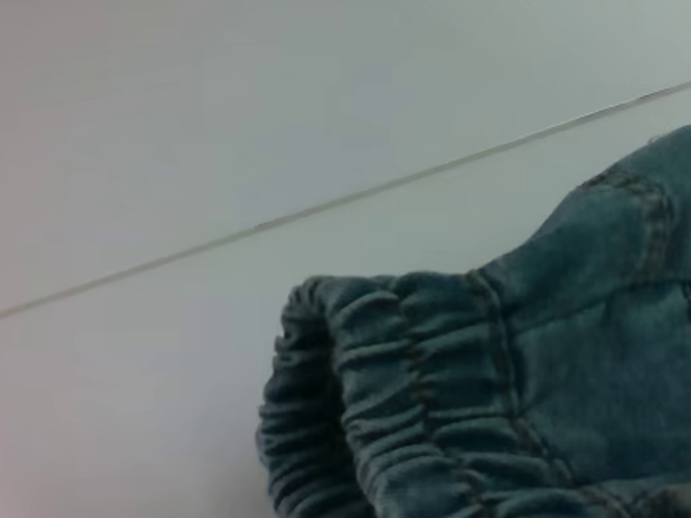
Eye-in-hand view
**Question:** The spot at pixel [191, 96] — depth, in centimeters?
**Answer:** 45.9

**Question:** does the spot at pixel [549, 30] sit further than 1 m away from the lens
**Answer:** no

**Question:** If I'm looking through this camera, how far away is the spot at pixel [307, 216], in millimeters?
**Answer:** 374

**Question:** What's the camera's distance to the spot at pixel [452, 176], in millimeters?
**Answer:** 391

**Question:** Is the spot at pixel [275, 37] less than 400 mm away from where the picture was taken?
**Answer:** no

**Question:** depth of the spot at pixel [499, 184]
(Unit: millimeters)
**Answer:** 384

